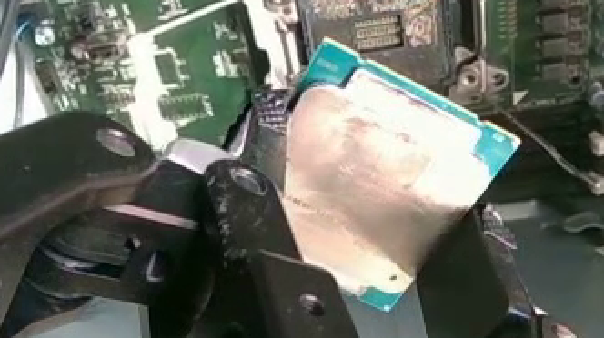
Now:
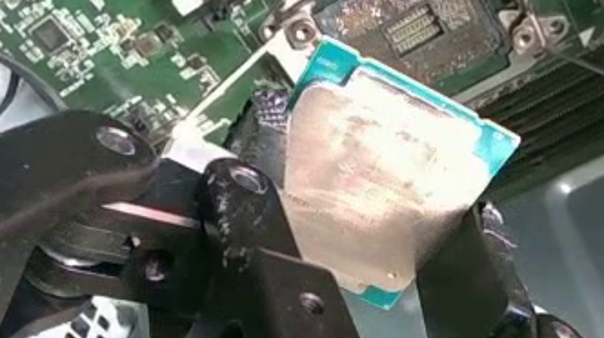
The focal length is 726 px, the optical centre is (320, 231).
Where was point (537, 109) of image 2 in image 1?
hidden
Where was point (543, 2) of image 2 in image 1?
[494, 53]
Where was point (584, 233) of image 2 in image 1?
hidden
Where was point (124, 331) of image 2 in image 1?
out of view
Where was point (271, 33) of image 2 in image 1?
out of view
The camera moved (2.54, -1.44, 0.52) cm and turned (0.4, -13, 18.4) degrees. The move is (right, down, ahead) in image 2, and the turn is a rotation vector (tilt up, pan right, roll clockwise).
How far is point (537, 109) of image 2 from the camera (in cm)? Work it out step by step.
Match in image 1: hidden, so can't triangulate
Depth by eye ≈ 29.4 cm
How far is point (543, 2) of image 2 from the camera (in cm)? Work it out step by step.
Match in image 1: (494, 53)
Lens distortion: small
Corrected for the turn = (494, 53) rotated by (-0.4, 13, -18.4) degrees = (606, -31)
Shift in x = 606 - 543 = 63 px
Pixels from centre = 606 - 320 = 286 px
Depth = (focal length * move right - pixels from centre * move ahead) / shift = (726 * 2.54 - 286 * 0.52) / 63 = (1844.04 - 148.72) / 63 = 1695.32 / 63 = 26.9 cm
